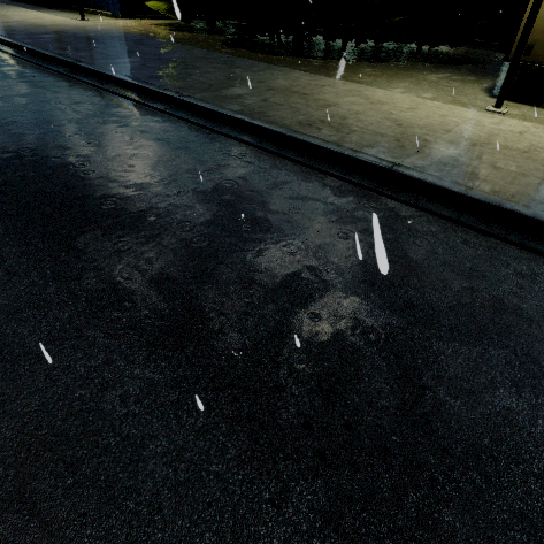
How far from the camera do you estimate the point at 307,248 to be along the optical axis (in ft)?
14.3

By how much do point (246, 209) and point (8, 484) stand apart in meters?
3.57

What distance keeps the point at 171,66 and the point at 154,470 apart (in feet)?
38.3

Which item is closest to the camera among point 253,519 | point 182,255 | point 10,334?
point 253,519

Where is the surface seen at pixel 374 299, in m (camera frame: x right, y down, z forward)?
(1.05, 0.26, 3.74)

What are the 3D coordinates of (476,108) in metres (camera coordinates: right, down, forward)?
(5.78, -4.62, 9.70)

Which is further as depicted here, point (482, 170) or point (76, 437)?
point (482, 170)

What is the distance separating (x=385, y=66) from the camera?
566 inches

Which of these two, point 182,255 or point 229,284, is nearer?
point 229,284

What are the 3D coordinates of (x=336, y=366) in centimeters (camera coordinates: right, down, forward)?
(54, 76, 311)

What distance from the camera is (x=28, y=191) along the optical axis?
201 inches

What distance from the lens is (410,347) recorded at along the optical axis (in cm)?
329

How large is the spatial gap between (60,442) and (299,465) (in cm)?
157

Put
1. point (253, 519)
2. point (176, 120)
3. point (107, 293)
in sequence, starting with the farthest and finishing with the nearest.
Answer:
1. point (176, 120)
2. point (107, 293)
3. point (253, 519)

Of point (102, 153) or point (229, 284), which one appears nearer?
point (229, 284)

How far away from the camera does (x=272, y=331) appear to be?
3372 mm

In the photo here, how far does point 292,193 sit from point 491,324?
3.13 m

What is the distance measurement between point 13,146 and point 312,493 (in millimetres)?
6956

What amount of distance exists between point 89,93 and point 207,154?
4.89 meters

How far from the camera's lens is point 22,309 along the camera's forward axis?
3466mm

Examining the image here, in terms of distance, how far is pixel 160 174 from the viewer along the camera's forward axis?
5.72m

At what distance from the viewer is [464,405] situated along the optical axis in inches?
113

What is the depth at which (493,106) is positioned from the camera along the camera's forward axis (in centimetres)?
955
